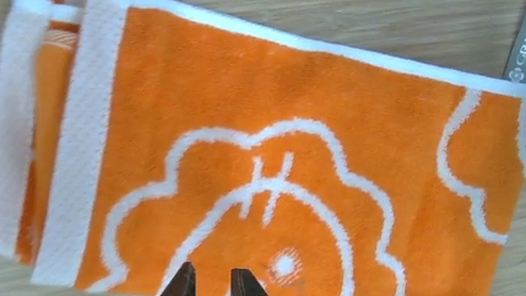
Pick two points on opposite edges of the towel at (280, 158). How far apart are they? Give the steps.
Actual span ≈ 23.1 cm
Edges: (51, 128), (520, 191)
Span in the image = √((520 - 51)² + (191 - 128)²) = 473 px
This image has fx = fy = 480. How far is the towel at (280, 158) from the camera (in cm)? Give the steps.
Depth = focal length × actual span / span in the image = 480 × 23.1 / 473 = 23.4 cm
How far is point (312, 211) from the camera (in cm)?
22.7
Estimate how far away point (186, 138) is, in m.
0.208
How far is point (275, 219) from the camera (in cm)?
22.4
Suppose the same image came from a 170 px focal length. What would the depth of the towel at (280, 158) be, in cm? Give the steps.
Depth = focal length × actual span / span in the image = 170 × 23.1 / 473 = 8.3 cm
